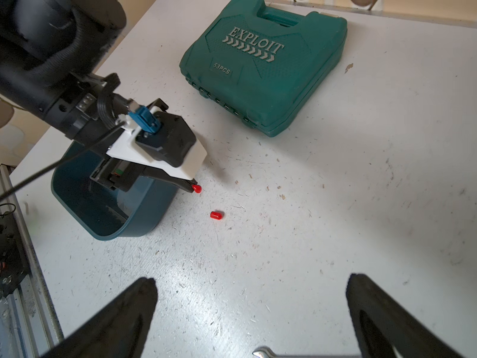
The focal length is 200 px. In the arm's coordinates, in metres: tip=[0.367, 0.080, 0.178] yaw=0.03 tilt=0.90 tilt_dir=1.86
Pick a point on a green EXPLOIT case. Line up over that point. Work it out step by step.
Green EXPLOIT case: pixel (257, 62)
Going straight down, the gripper lands at: (290, 275)
Gap right in the picture ≈ -0.024 m
Gap up in the picture ≈ 0.281 m
Picture right, in the arm's axes = (cos(yaw), sin(yaw)) = (cos(0.03), sin(0.03)) = (1.000, 0.030)
Picture up, in the arm's axes = (-sin(yaw), cos(yaw)) = (-0.030, 1.000)
Move = gap right · picture right + gap up · picture up = -0.024 · (1.000, 0.030) + 0.281 · (-0.030, 1.000) = (-0.032, 0.280) m
New position = tip + move = (0.367, 0.080) + (-0.032, 0.280) = (0.335, 0.360) m
Length of the move = √((-0.032)² + 0.280²) = 0.282 m
Lined up before the move (within 0.02 m)? 0.282 ≥ 0.02, so no
